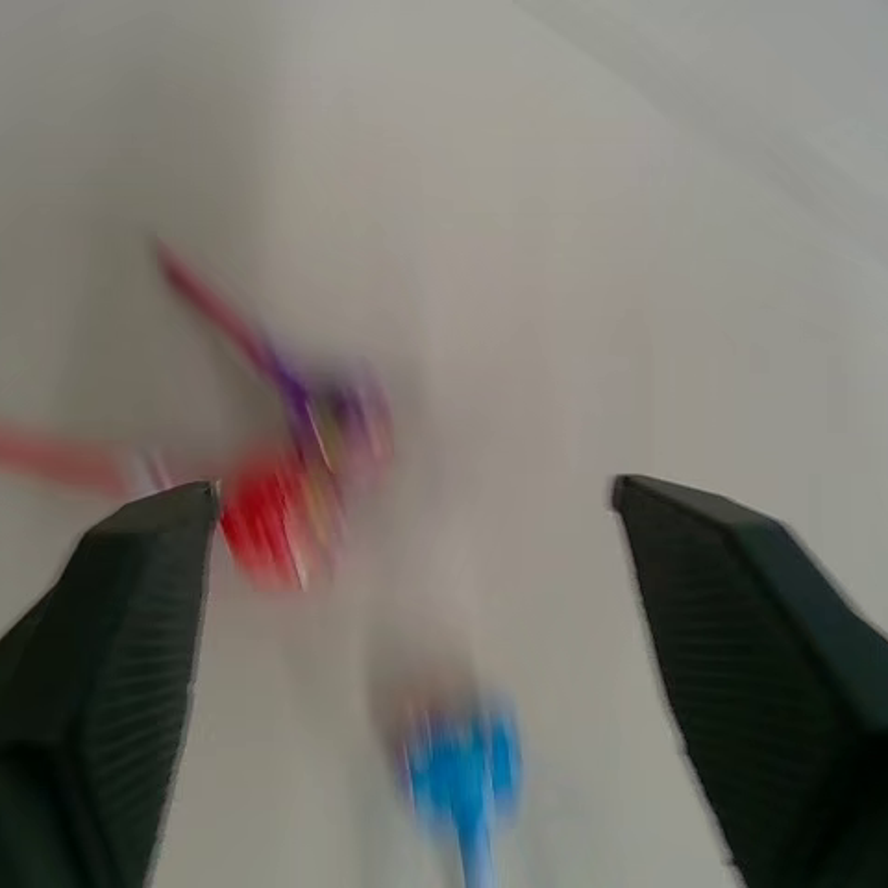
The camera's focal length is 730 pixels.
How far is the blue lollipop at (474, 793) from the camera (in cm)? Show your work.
Actual size ~ 2.2 cm
Opposite edges: (407, 793), (518, 793)
Apparent size = 518 - 407 = 111 px
Distance = focal length * actual size / apparent size = 730 * 2.2 / 111 = 14.5 cm
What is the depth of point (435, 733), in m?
0.149
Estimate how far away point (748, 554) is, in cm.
7.1
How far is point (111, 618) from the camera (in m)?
0.066
